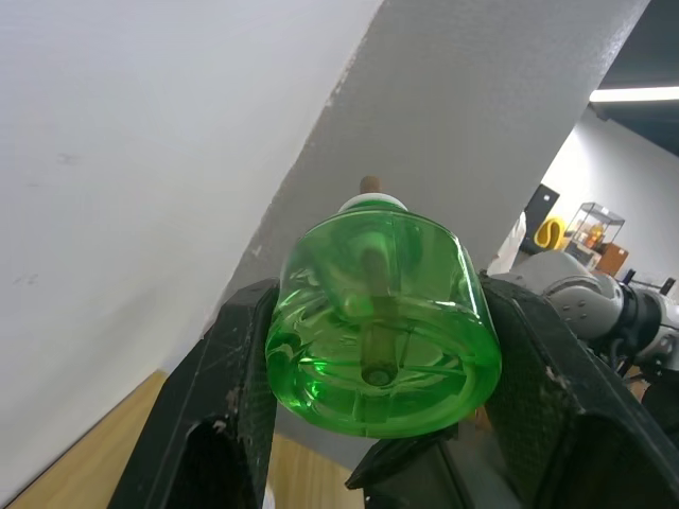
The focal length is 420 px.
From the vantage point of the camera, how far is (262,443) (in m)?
0.073

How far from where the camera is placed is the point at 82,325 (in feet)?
0.909

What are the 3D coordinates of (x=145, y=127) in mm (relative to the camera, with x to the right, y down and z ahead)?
(-106, -70, 236)

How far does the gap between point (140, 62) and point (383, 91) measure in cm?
46.1

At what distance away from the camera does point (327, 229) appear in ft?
0.299

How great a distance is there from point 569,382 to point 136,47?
0.220 metres

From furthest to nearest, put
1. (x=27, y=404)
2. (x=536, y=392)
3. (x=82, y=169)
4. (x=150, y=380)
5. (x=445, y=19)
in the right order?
(x=445, y=19) > (x=150, y=380) > (x=27, y=404) > (x=82, y=169) > (x=536, y=392)

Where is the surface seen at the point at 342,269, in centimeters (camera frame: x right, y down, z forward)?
(0.2, 0.3, 7.9)

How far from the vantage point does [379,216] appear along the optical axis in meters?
0.092

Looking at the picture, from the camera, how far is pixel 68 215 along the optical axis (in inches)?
8.30

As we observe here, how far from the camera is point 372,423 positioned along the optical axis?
0.272 feet

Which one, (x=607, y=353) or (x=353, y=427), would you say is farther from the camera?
(x=607, y=353)

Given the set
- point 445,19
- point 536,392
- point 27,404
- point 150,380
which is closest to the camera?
point 536,392

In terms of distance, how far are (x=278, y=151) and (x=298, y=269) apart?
46.4cm

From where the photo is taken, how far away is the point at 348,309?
0.072 m

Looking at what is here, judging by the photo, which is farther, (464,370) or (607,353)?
(607,353)

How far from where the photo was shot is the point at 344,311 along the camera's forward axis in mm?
72

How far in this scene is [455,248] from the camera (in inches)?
3.46

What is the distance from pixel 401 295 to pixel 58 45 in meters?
0.165

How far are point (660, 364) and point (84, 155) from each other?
0.393m

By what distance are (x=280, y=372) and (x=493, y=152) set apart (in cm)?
63.5

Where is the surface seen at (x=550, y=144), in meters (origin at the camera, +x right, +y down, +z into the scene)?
(0.335, -0.165, 0.642)
